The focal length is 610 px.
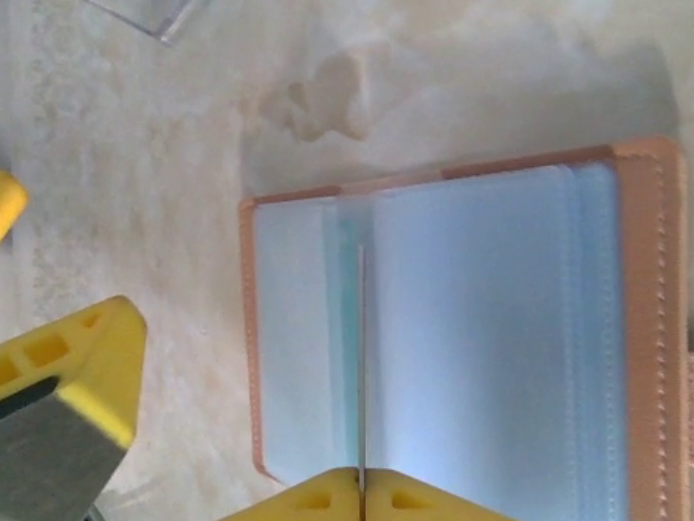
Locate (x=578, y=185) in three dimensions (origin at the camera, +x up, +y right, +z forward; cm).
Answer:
(1.5, 4.6, 12.2)

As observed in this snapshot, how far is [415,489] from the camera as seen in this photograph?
8.1cm

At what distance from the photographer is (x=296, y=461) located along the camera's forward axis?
0.21m

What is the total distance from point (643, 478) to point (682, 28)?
8.6 cm

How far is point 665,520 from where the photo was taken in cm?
11.4

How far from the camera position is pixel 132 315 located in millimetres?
177

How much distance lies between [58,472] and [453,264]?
113 mm

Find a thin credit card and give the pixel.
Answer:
(361,343)

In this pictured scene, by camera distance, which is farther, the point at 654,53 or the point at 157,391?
the point at 157,391

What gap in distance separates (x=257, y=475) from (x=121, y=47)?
247 mm

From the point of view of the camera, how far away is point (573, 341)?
12.3cm

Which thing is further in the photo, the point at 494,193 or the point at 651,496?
the point at 494,193

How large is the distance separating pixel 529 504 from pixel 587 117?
85mm

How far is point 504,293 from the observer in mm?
136

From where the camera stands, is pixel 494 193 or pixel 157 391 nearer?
pixel 494 193

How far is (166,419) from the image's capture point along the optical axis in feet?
1.04

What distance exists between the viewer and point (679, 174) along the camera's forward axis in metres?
0.11

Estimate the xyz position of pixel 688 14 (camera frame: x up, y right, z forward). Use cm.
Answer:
(4.5, 6.3, 11.1)
